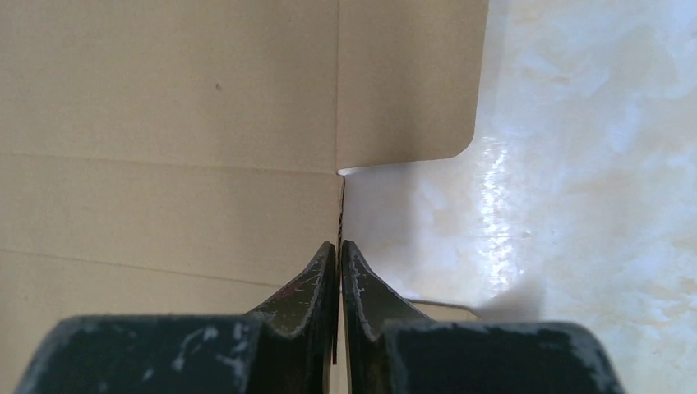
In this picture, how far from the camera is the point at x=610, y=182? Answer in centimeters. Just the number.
14.4
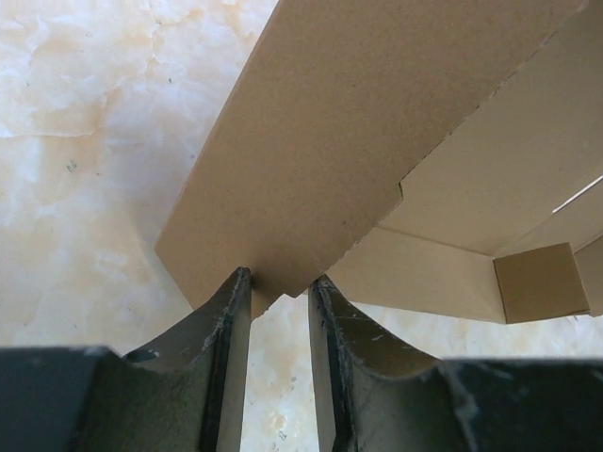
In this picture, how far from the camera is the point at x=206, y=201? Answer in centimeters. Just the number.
15.6
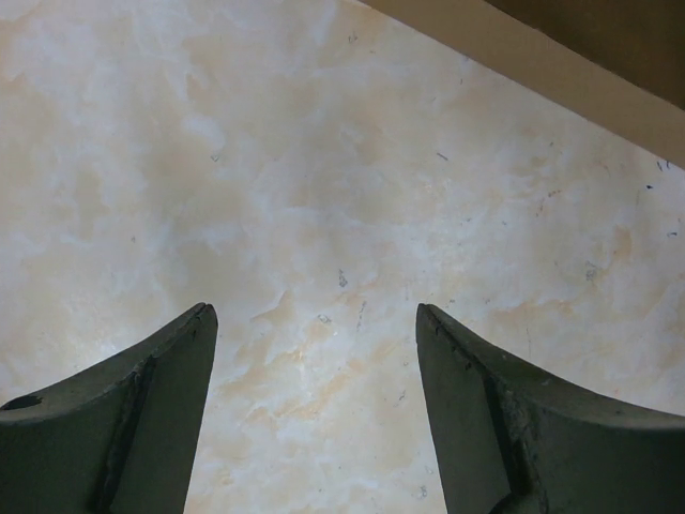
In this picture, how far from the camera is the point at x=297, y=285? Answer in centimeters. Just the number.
26.5
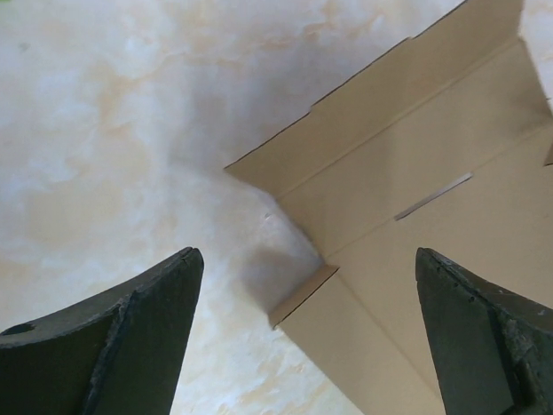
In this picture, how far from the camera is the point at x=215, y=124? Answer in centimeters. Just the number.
26.1
